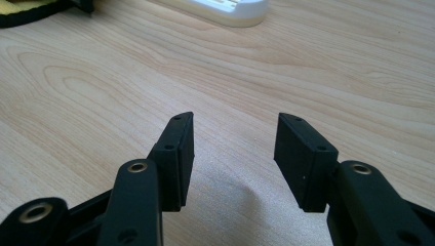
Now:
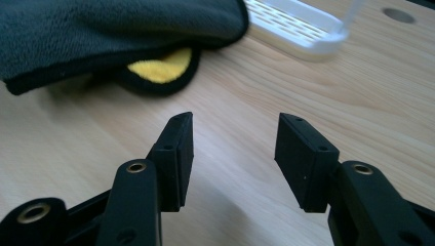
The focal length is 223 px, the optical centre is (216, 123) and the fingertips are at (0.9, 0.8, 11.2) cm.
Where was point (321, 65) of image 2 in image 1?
[248, 29]
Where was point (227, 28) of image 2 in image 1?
out of view
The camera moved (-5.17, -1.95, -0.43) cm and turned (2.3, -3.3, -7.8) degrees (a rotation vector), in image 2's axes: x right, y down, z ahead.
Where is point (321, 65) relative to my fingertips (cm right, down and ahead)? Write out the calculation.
Match in image 1: (248, 29)
Lens distortion: small
Corrected for the turn = (248, 29) rotated by (-2.3, 3.3, 7.8) degrees = (272, 44)
Parallax in x = 272 − 321 = -49 px
Pixels from centre = 272 − 216 = 56 px
Depth = (focal length × move right − pixels from centre × move ahead) ÷ parallax = (223 × (-5.17) − 56 × (-0.43)) ÷ (-49) = (-1152.91 − (-24.08)) ÷ (-49) = -1128.83 ÷ (-49) = 23.0 cm
Right of the camera = (x − centre x) × depth ÷ focal length = (321 − 216) × 23.0 ÷ 223 = 10.8 cm
Down from the camera = (y − centre y) × depth ÷ focal length = (65 − 123) × 23.0 ÷ 223 = -6.0 cm
From the fingertips = (right, down, depth) − fingertips = (10.8, -6.0, 23.0) − (0.9, 0.8, 11.2) = (9.9, -6.8, 11.8) cm
If I closed now, would that point be between the fingertips? no
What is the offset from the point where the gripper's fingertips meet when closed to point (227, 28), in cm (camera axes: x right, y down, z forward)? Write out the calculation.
Match in image 1: out of view, so can't triangulate
Estimated depth ≈ 19.2 cm
Right of the camera = (x − centre x) × depth ÷ focal length = (227 − 216) × 19.2 ÷ 223 = 0.9 cm
Down from the camera = (y − centre y) × depth ÷ focal length = (28 − 123) × 19.2 ÷ 223 = -8.2 cm
From the fingertips = (right, down, depth) − fingertips = (0.9, -8.2, 19.2) − (0.9, 0.8, 11.2) = (0.0, -9.0, 8.0) cm
If I closed now, would that point be between the fingertips? no
